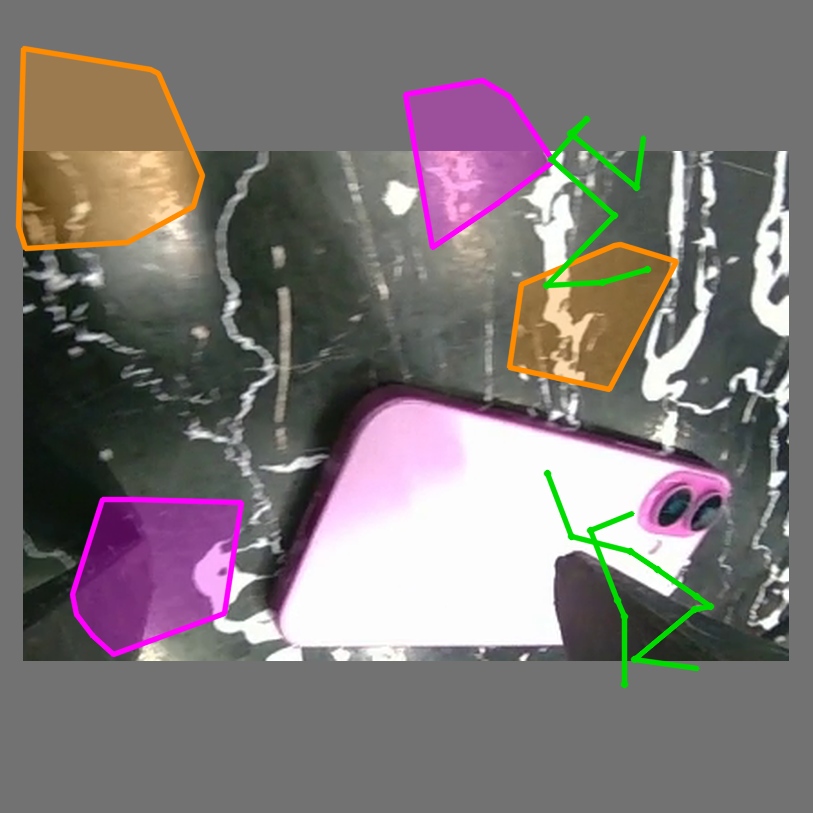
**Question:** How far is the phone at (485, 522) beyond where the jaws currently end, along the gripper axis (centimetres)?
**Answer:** Roughly 2.7 centimetres

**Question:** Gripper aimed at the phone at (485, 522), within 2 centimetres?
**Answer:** Nope

